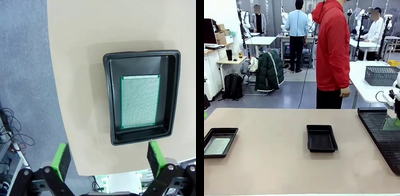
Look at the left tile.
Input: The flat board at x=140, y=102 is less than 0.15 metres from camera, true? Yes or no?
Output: No
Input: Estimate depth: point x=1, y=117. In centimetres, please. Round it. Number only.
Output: 128
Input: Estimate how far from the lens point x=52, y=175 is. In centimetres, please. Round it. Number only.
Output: 9
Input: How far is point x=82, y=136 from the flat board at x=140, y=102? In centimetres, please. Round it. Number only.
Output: 15
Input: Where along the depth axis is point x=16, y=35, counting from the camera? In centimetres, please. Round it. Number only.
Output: 98
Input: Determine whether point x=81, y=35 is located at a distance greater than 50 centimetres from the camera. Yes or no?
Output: No
